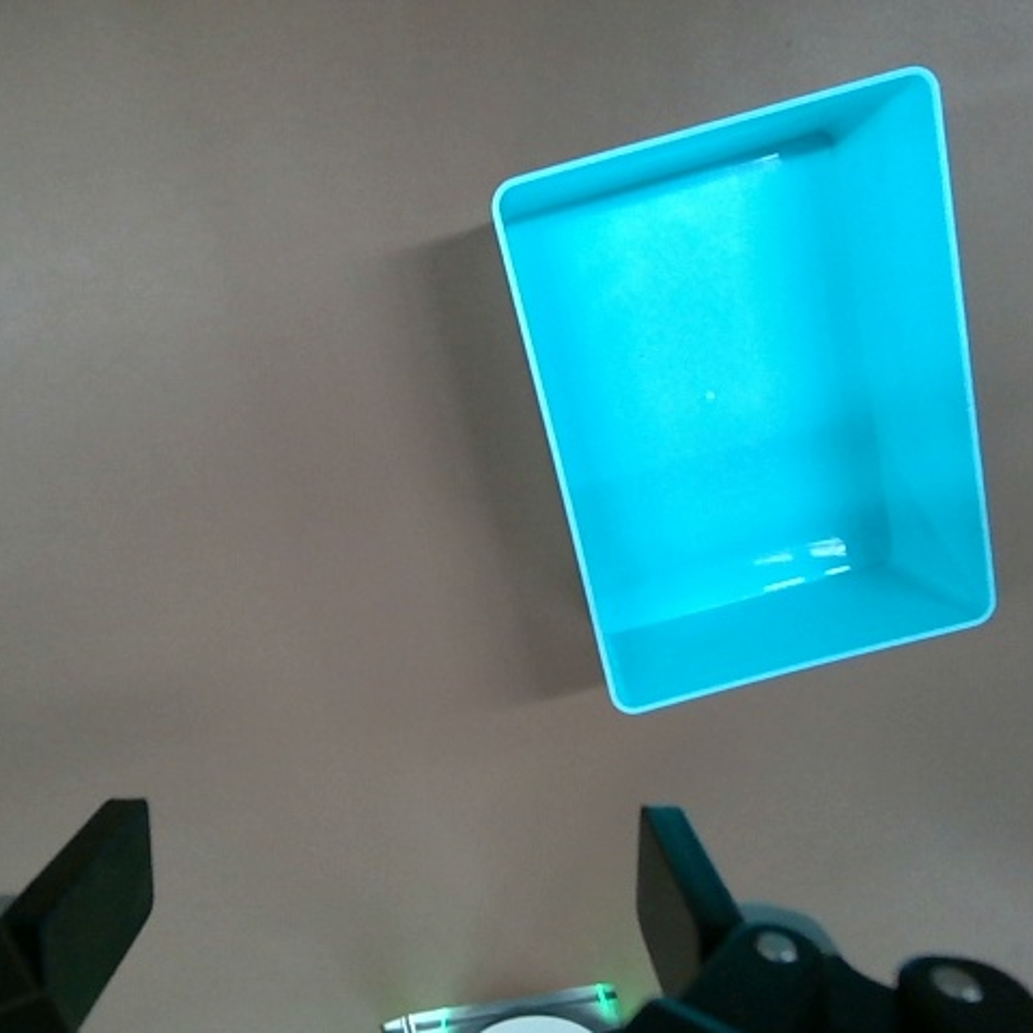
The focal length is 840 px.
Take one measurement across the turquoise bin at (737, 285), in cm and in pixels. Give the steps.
Actual span: about 25.2 cm
Edge pixels: (551, 444), (967, 343)
Apparent span = sqrt((967 - 551)^2 + (444 - 343)^2) = 428 px
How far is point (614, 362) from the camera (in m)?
0.561
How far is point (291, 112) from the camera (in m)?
0.522
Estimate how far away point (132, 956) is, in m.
0.668
